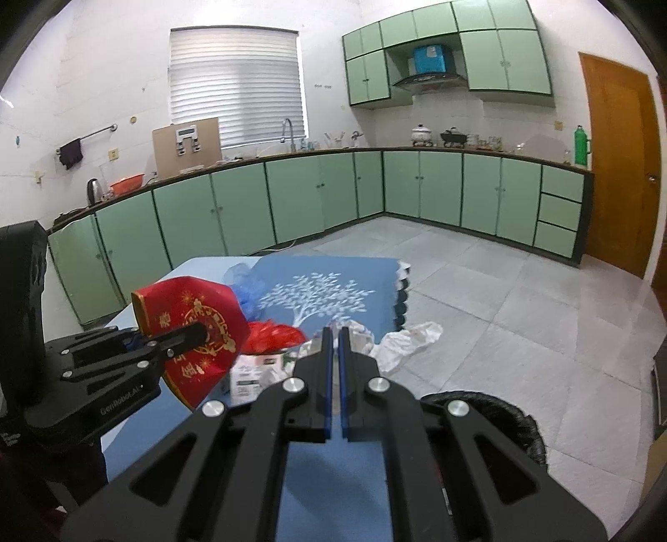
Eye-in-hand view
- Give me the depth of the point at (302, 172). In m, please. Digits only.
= 2.00
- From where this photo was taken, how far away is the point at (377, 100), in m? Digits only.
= 2.37
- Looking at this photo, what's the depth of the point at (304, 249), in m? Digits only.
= 2.07
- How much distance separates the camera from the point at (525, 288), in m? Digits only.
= 1.23
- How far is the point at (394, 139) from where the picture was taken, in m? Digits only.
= 2.86
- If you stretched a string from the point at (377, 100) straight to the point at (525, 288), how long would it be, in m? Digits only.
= 2.43
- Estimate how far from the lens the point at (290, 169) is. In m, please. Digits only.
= 1.92
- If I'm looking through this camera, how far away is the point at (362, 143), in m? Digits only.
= 2.91
